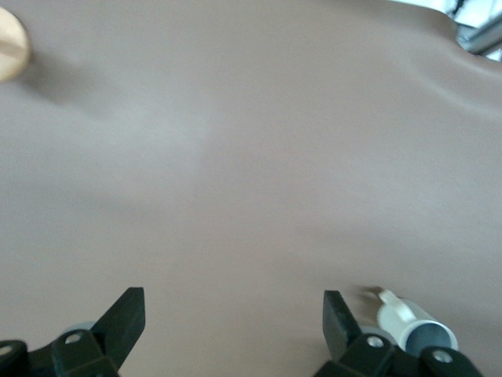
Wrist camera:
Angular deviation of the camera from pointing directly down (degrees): 2
